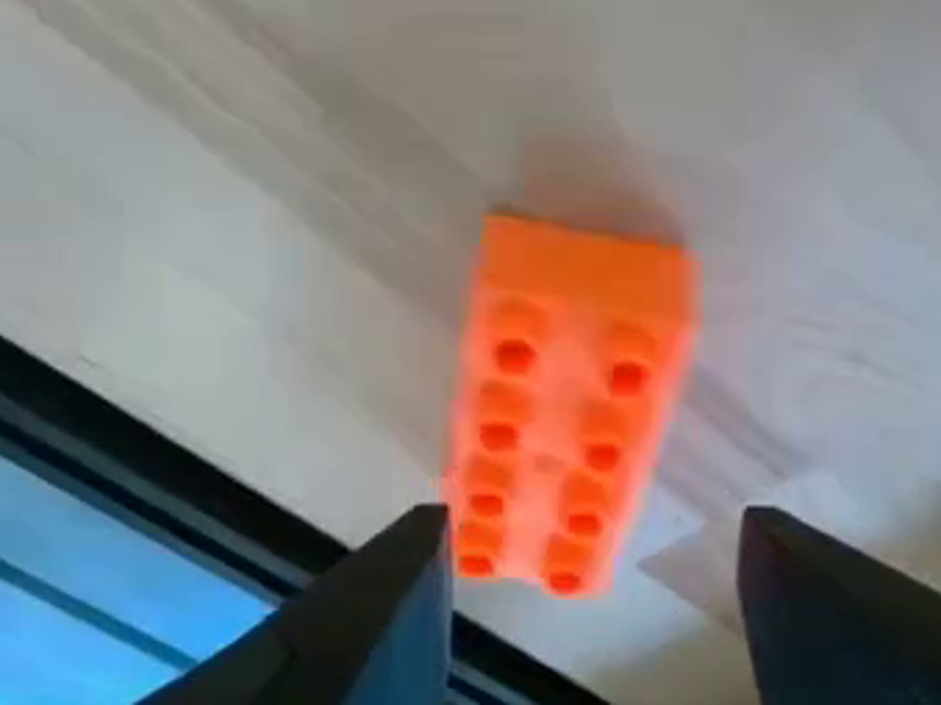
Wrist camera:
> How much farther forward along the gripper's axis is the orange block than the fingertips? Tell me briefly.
Something like 4.1 cm.
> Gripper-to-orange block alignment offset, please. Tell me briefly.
Translate 0.4 cm to the left and 0.2 cm up.
